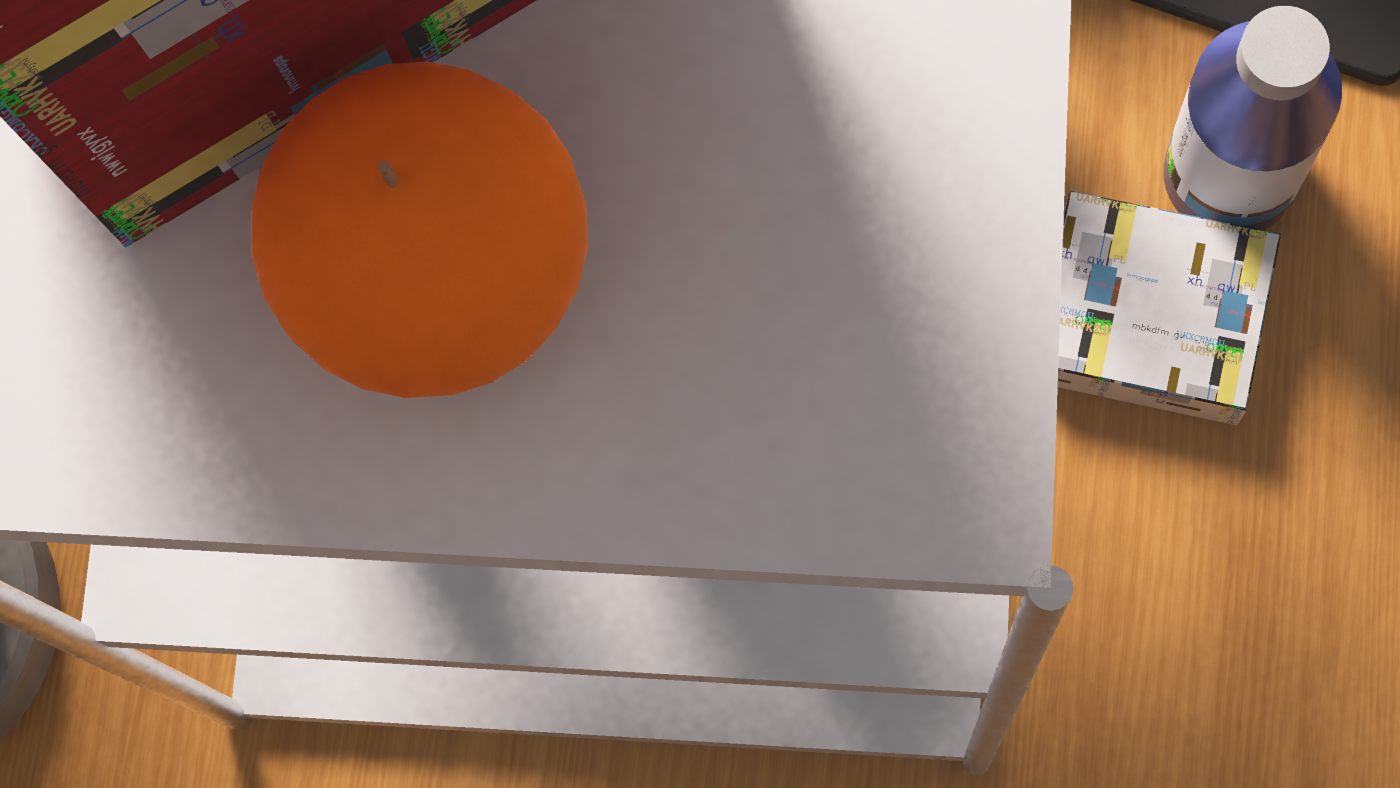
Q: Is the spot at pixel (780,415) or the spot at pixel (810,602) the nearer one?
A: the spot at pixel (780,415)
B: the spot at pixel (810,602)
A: A
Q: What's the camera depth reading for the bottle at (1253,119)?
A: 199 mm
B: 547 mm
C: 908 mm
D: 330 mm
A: C
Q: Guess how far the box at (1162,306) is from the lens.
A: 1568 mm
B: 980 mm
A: B
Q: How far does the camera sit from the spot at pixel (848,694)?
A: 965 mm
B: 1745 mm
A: A
